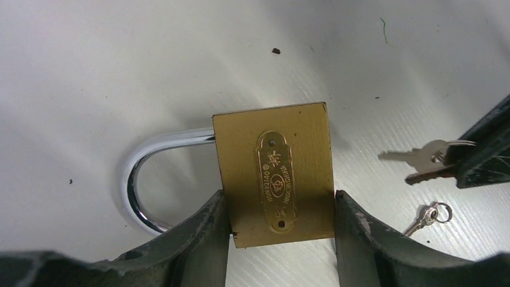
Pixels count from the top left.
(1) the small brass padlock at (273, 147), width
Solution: 0.049 m.
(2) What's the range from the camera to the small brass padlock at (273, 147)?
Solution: 0.130 m.
